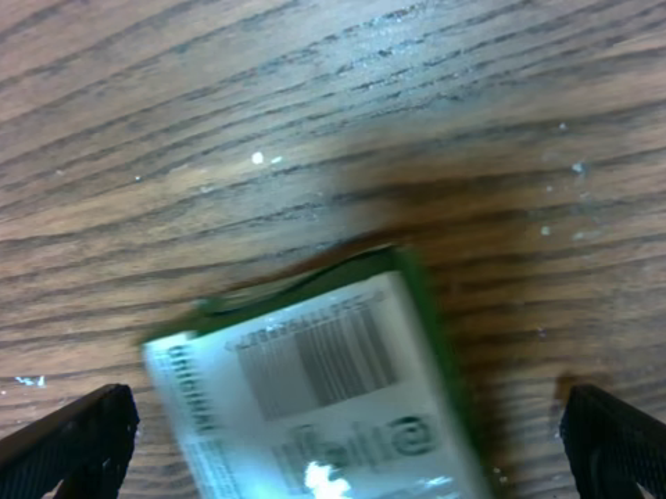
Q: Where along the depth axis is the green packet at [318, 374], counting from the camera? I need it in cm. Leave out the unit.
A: 8.8
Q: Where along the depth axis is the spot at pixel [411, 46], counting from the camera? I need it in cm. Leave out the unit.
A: 9.1
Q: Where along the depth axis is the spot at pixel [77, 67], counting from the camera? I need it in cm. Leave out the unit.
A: 10.1
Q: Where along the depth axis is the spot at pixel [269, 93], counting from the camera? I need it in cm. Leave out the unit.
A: 9.7
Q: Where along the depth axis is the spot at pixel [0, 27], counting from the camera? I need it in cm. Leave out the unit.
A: 10.1
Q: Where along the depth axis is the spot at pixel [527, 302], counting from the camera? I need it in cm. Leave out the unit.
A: 9.8
